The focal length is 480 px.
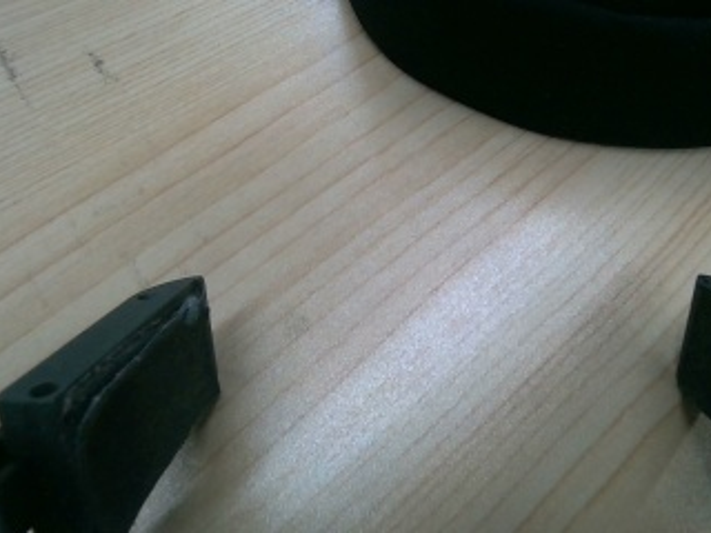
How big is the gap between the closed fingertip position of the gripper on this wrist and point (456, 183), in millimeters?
30

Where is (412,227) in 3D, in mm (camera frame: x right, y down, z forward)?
(14, -9, 116)

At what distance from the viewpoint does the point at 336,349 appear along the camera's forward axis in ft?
0.343

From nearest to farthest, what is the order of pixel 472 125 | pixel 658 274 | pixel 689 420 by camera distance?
pixel 689 420, pixel 658 274, pixel 472 125

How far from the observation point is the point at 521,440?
93mm

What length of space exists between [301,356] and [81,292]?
0.177ft

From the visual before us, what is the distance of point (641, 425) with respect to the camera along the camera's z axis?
90 mm

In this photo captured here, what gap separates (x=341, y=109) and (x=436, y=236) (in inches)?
1.84

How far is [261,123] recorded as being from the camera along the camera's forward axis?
13.3cm

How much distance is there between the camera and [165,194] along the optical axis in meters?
0.125

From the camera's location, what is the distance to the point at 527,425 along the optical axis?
0.308 ft

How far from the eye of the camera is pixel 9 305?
11.6 cm

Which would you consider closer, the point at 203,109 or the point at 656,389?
the point at 656,389

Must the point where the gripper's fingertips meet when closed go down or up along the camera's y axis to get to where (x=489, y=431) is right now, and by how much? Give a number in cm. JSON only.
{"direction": "down", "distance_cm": 2.6}

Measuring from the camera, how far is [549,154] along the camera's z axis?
0.122 metres

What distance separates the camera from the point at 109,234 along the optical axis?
0.122 metres

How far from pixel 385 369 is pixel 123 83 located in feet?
0.369

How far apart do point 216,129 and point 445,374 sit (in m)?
0.088

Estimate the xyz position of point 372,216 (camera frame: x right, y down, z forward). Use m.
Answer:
(0.004, -0.012, 0.118)

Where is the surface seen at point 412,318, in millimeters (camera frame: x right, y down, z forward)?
(13, 12, 106)

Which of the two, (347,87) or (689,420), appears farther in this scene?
(347,87)

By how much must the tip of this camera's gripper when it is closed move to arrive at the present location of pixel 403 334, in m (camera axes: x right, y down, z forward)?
(-0.009, 0.007, -0.008)

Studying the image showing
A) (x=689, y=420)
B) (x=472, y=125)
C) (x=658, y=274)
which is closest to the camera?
(x=689, y=420)

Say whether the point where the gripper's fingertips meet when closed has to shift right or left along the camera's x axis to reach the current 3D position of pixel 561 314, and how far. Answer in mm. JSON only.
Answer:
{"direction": "right", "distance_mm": 26}

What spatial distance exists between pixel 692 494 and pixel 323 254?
0.290 feet

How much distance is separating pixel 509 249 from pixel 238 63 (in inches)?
3.78
